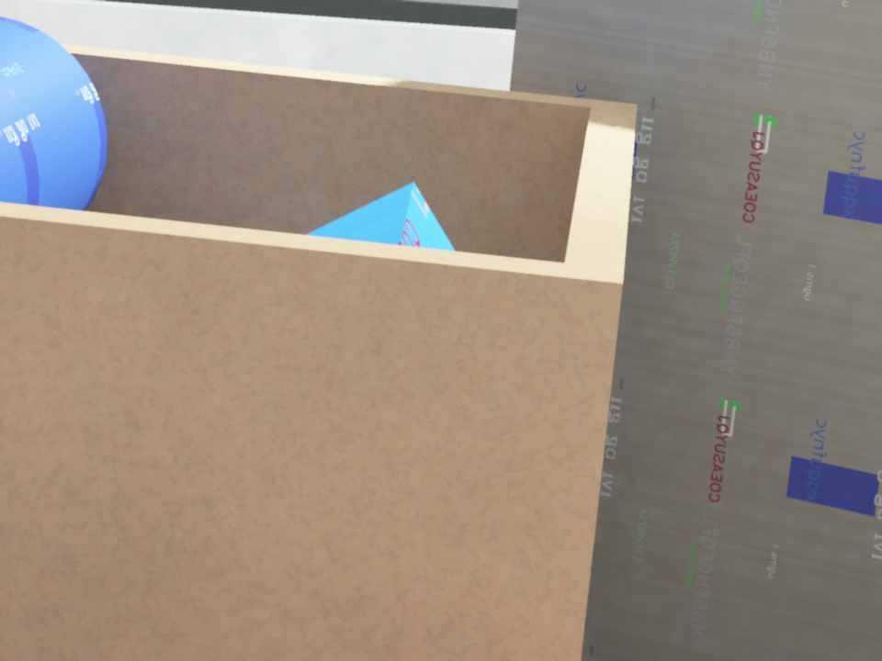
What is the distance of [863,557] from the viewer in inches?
30.18

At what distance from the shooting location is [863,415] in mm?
759

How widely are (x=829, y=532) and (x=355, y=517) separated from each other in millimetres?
230

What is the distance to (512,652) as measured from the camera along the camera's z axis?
1.899 feet

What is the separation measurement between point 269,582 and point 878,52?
0.248m

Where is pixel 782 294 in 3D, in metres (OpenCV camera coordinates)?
(0.090, -0.010, 0.762)

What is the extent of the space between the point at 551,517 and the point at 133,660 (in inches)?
3.58

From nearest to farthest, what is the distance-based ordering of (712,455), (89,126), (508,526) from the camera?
(508,526)
(89,126)
(712,455)

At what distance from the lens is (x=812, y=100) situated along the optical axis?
748mm

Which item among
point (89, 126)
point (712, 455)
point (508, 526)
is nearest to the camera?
point (508, 526)

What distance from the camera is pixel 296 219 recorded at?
2.473 ft

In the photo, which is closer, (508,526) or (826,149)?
(508,526)

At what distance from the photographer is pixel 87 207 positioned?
734mm

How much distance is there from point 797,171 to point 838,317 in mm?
40

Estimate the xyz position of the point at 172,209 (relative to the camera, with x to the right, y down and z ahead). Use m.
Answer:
(-0.071, -0.032, 0.756)

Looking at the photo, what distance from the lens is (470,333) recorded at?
0.563 meters

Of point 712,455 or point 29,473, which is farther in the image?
point 712,455

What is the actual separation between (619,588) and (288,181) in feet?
0.492

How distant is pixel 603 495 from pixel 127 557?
241mm

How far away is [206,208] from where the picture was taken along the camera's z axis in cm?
75.5

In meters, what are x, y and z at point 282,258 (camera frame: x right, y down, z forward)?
(-0.031, -0.014, 0.562)

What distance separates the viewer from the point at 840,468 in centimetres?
76.4
